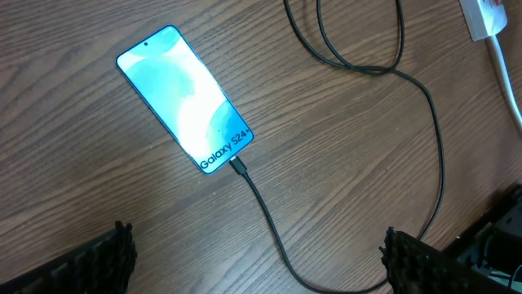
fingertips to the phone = 230 mm
